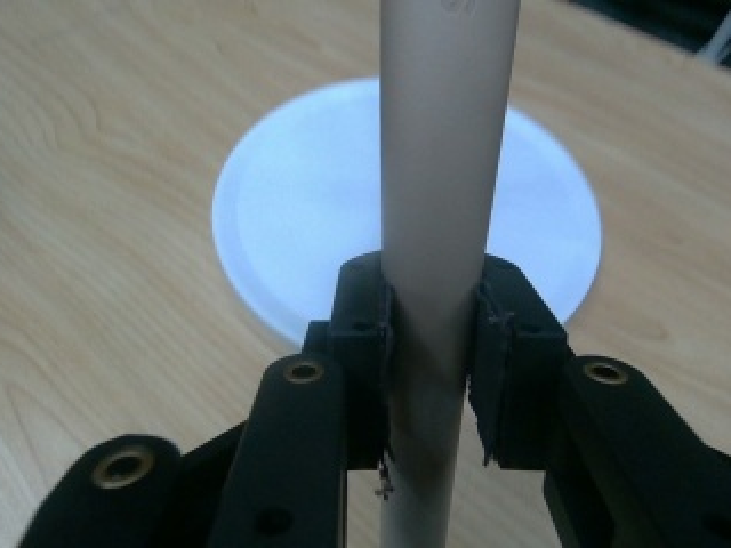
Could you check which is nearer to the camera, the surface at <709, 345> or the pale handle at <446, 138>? pale handle at <446, 138>
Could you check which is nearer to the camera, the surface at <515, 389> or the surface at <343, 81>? surface at <515, 389>
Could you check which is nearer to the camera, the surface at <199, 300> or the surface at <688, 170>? surface at <199, 300>
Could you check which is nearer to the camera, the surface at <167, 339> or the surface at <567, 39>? surface at <167, 339>
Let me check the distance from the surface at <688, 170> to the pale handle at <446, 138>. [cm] 30.2
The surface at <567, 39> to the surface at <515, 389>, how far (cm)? 39.0
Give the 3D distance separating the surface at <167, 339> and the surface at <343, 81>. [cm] 21.5
